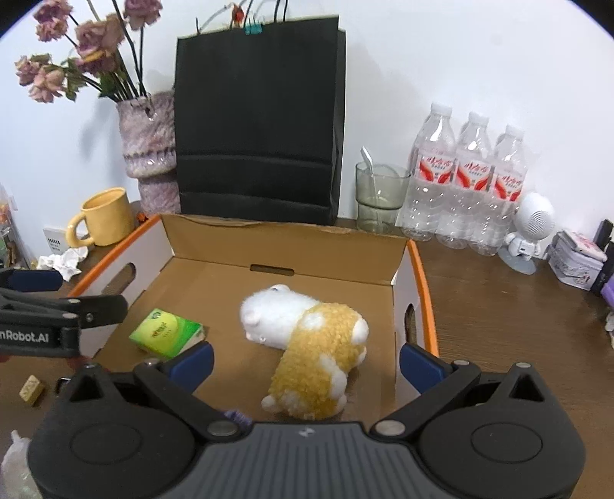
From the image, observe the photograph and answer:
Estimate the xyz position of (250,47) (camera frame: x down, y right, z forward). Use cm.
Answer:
(-30.5, -7.6, 28.4)

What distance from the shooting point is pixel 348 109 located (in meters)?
0.40

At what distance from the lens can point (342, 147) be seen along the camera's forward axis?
0.42 metres

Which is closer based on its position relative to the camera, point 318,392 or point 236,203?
point 318,392

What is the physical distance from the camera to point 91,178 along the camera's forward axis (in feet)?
2.00

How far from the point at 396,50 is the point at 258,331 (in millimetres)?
439

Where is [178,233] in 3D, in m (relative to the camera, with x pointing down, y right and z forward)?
(-0.059, -0.178, 0.363)

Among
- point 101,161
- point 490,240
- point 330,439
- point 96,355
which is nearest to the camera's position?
point 330,439

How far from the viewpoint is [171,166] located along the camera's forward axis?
431 mm

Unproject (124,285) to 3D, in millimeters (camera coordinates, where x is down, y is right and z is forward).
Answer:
(11, -221, 292)

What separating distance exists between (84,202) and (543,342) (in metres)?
0.77

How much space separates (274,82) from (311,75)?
2.03 inches

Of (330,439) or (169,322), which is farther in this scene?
(169,322)

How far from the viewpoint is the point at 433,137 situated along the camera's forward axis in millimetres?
355

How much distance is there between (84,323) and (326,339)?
168 millimetres

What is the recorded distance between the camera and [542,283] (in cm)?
37.2

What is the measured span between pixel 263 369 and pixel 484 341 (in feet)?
0.82

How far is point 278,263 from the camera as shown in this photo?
36.1 cm

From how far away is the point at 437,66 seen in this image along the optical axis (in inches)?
12.44

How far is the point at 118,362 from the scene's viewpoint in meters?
0.24

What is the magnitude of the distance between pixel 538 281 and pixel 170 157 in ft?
2.22

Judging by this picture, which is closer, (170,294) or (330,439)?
(330,439)

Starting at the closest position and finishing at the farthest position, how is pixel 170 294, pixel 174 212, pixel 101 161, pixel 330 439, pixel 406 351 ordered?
pixel 330 439
pixel 406 351
pixel 170 294
pixel 174 212
pixel 101 161
